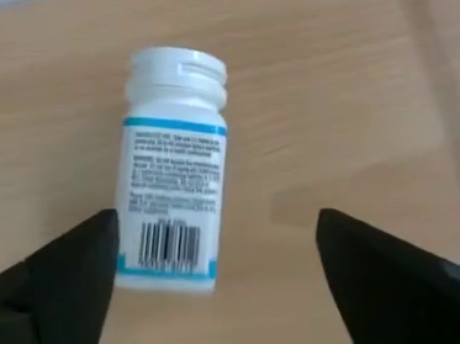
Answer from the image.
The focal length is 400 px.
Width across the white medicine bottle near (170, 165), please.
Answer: 3.3 centimeters.
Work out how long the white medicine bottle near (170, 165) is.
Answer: 7.6 centimeters.
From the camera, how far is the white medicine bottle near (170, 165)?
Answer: 12.4 centimeters.
